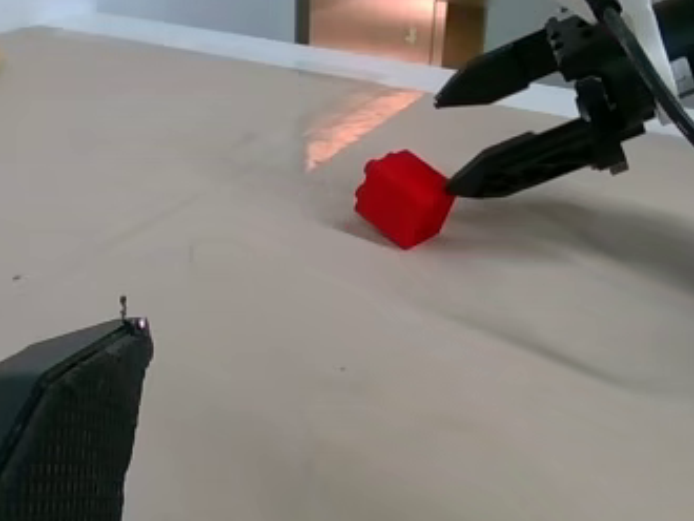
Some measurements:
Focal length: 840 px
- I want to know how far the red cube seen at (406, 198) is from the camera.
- From the lens, the red cube seen at (406, 198) is about 413 millimetres away.
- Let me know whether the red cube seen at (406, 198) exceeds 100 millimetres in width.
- No.
